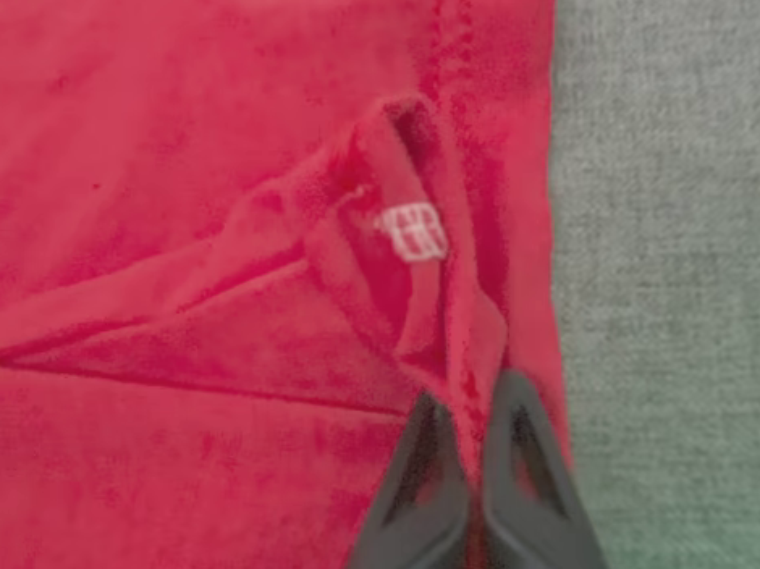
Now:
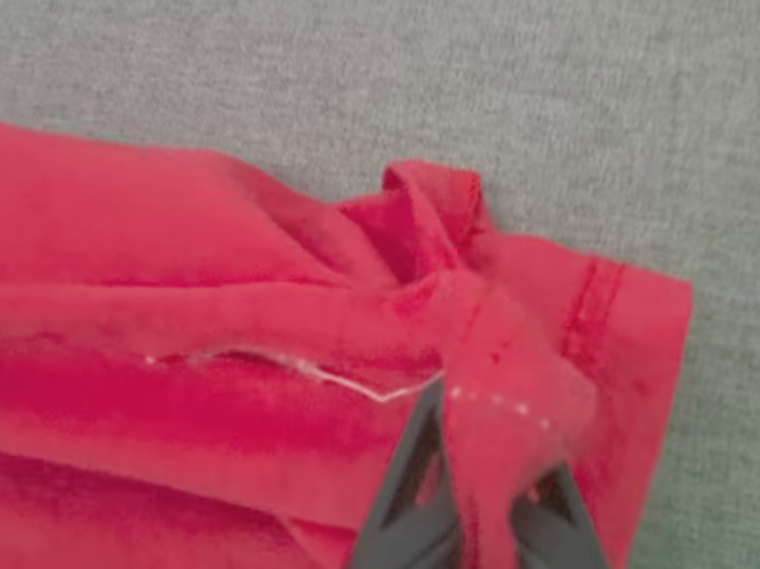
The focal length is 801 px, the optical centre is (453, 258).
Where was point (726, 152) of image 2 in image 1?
[609, 314]
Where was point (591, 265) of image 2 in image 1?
hidden
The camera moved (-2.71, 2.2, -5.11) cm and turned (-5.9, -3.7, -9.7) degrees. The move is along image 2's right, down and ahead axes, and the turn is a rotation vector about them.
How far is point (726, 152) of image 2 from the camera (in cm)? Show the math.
Match in image 1: (609, 314)
Lens distortion: small
With the camera's turn undone = (609, 314) rotated by (5.9, 3.7, 9.7) degrees = (658, 262)
Parallax in y = 262 - 152 = 110 px
Pixels from centre = 262 - 258 = 4 px
Depth = (focal length · move down - pixels from centre · move ahead) / parallax = (801 · 2.2 - 4 · (-5.11)) / 110 = (1762.2 - (-20.44)) / 110 = 1782.64 / 110 = 16.2 cm
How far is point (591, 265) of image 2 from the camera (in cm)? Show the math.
Match in image 1: hidden, so can't triangulate
Depth by eye ≈ 14.8 cm
